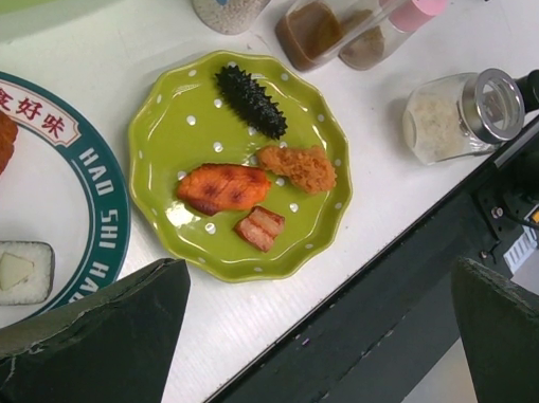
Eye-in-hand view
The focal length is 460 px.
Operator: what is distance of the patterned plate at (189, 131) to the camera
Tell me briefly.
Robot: 37.5 cm.
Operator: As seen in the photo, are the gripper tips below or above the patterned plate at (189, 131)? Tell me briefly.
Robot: In the photo, the gripper tips are below the patterned plate at (189, 131).
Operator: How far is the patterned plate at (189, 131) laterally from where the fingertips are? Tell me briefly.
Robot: 10.8 cm to the left.
